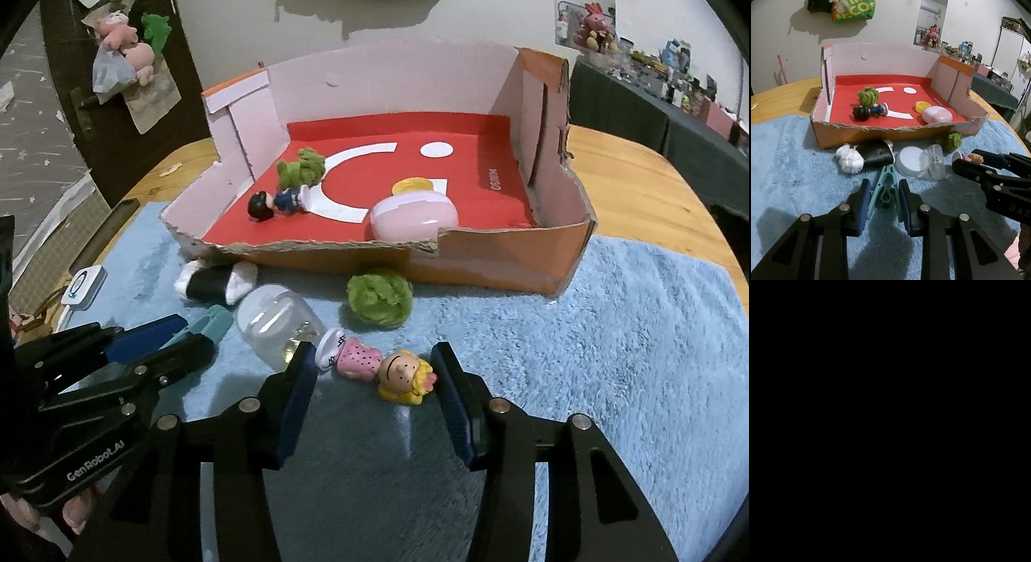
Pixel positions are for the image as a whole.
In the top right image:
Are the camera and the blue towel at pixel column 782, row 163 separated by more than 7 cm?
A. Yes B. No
A. Yes
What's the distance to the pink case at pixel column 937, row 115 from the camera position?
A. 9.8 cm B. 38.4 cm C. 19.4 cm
C. 19.4 cm
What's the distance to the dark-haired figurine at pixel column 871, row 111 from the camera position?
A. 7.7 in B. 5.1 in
A. 7.7 in
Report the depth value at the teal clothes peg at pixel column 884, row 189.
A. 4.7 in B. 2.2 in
A. 4.7 in
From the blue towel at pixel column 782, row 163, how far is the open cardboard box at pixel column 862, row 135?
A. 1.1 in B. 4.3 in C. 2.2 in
B. 4.3 in
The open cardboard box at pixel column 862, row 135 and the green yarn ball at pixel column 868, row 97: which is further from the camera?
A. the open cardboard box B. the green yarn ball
B. the green yarn ball
